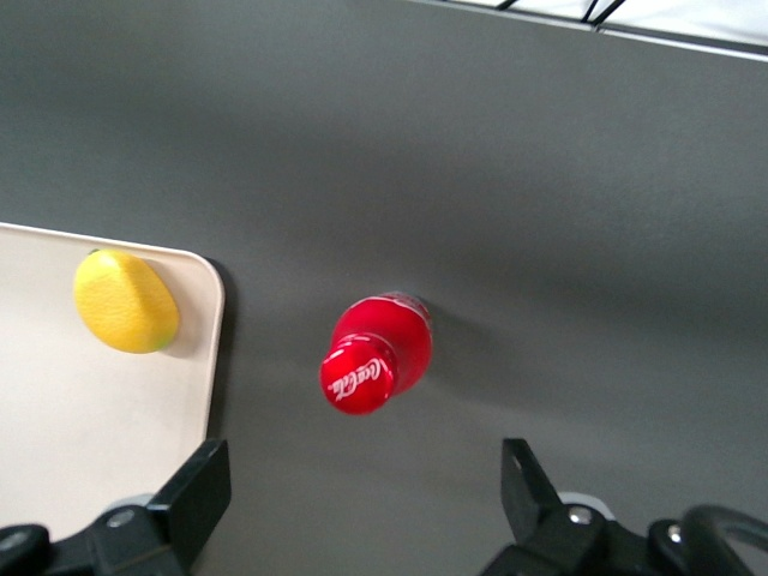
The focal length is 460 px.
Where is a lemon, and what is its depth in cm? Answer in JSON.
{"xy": [124, 303], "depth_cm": 31.3}
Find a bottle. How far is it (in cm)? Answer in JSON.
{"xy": [379, 353], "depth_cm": 16.6}
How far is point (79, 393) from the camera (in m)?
0.366
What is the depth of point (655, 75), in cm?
32.9
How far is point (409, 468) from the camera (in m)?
0.347
